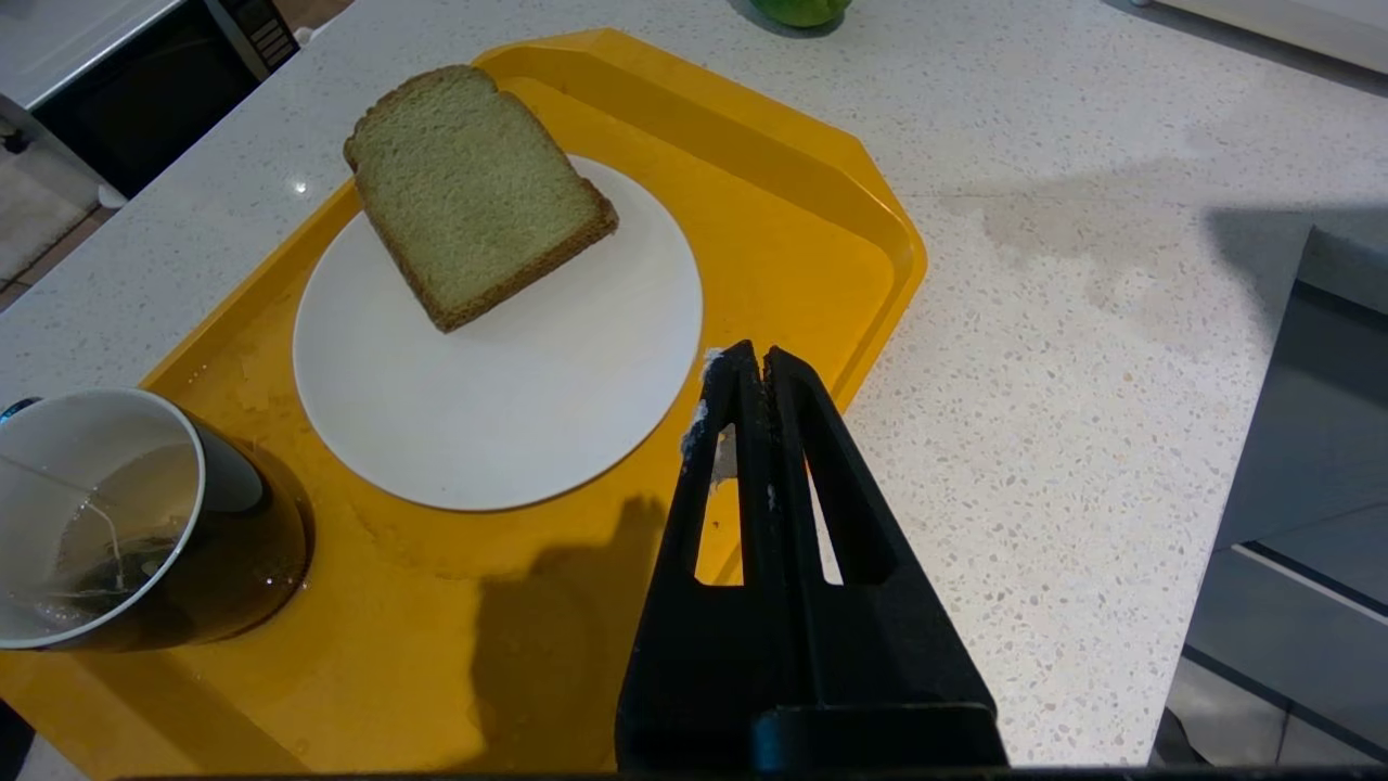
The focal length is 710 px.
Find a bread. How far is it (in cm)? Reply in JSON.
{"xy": [472, 189], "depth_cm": 35.8}
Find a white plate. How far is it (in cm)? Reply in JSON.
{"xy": [521, 412], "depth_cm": 34.1}
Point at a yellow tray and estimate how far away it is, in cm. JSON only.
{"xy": [781, 218], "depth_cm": 39.3}
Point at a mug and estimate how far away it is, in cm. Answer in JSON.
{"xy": [131, 521], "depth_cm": 26.8}
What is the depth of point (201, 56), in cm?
130.8
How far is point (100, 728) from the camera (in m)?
0.266
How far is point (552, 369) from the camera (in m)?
0.350
